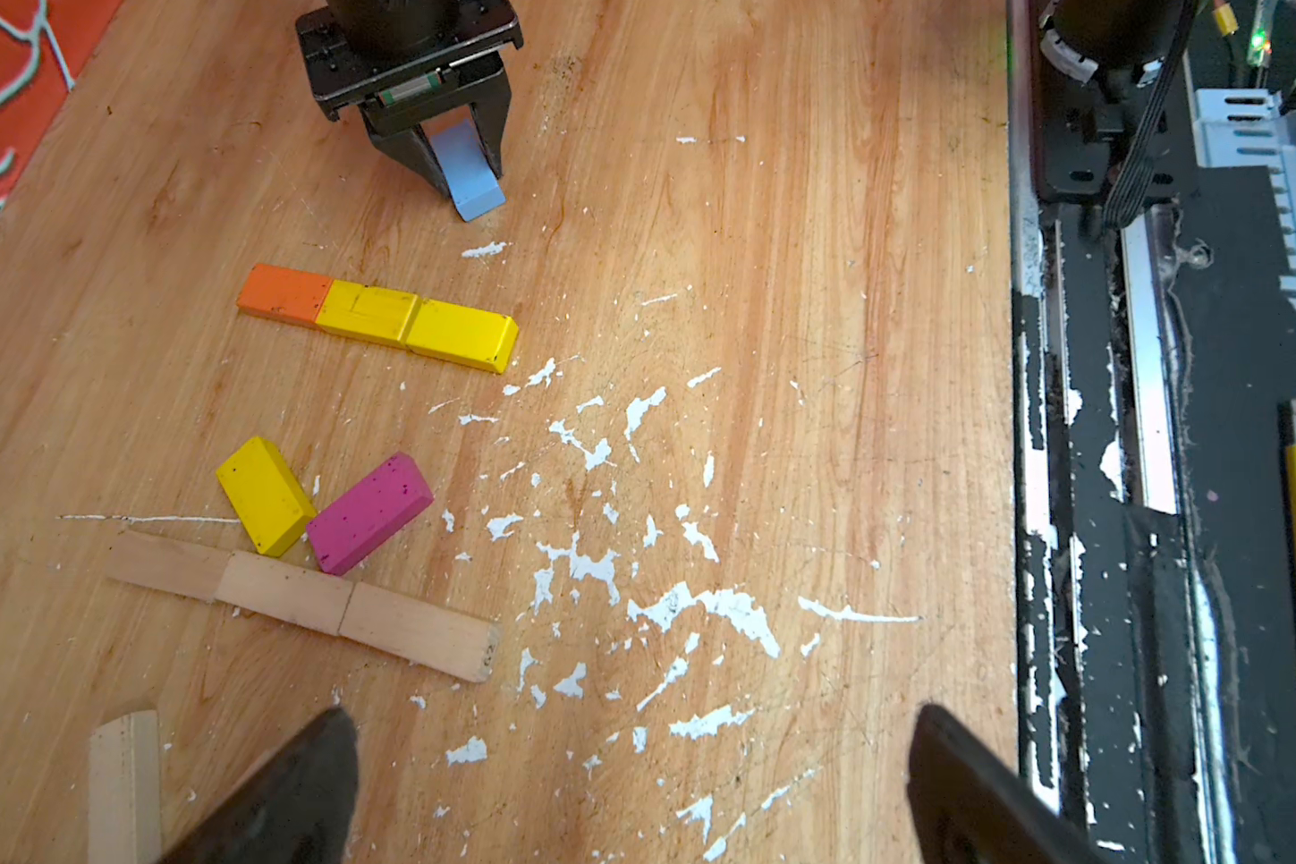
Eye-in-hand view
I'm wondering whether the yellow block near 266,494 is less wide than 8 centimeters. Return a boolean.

true

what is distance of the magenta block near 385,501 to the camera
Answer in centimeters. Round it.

The magenta block near 385,501 sits about 31 centimeters away.

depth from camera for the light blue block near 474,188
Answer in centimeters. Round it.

Roughly 37 centimeters from the viewpoint.

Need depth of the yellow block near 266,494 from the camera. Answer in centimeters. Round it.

Depth: 33 centimeters.

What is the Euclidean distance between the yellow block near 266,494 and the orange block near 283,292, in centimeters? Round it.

Approximately 12 centimeters.

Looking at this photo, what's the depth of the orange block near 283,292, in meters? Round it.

Somewhere near 0.37 meters.

